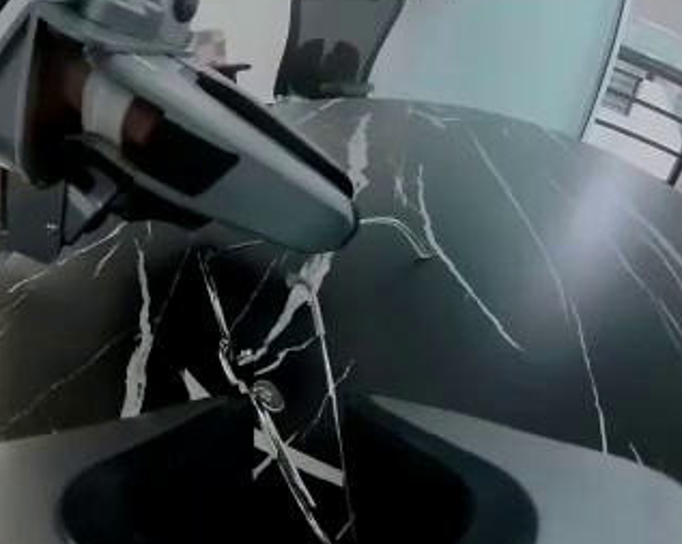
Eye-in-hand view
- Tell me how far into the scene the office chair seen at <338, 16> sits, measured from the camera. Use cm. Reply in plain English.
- Along the camera's viewing axis, the office chair seen at <338, 16> is 108.6 cm out.
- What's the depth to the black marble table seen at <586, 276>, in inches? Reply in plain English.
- The camera is separated from the black marble table seen at <586, 276> by 8.2 in.
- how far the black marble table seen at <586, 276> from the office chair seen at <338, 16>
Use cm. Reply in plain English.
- The vector from the black marble table seen at <586, 276> to the office chair seen at <338, 16> has a length of 136.7 cm.
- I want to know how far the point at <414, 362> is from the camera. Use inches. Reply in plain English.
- The distance from the camera to the point at <414, 362> is 6.0 in.
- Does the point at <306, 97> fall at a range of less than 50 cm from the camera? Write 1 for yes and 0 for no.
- 0
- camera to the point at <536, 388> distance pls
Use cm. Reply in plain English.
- The camera is separated from the point at <536, 388> by 14.5 cm.
